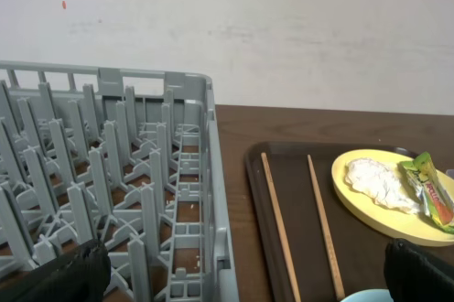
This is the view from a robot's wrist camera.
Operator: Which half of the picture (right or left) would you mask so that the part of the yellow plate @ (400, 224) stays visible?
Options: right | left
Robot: left
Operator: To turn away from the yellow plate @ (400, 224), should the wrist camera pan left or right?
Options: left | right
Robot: left
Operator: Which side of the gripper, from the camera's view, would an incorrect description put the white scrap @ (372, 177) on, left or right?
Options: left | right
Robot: left
